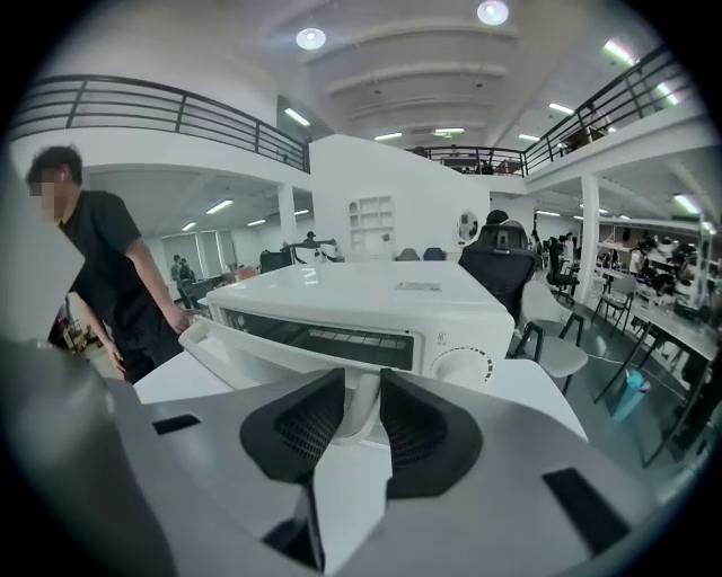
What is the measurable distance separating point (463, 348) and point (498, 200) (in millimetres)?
5657

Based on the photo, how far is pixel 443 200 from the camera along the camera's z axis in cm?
297.2

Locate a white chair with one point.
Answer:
(570, 338)

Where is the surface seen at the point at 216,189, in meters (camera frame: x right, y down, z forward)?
(-2.997, -2.007, 2.564)

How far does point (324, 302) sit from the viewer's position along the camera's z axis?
0.173m

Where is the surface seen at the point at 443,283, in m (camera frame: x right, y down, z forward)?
(0.103, -0.005, 0.200)

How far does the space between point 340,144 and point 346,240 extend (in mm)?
2165

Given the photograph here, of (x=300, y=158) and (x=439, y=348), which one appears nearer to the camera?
(x=439, y=348)

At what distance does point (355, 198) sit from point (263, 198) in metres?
2.633

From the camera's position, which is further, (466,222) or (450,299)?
(466,222)

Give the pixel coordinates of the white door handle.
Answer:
(359, 394)

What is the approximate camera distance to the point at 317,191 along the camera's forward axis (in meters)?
3.467

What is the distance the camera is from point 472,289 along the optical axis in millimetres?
178

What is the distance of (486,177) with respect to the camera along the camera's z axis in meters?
3.236

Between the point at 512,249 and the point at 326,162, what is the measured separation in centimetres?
385.3

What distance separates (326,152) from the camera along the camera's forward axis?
3154 mm

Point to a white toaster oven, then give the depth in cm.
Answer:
(372, 295), 17.8 cm

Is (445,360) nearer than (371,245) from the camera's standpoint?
Yes

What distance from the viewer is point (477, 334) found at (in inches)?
5.24

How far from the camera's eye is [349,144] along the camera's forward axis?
9.838 feet
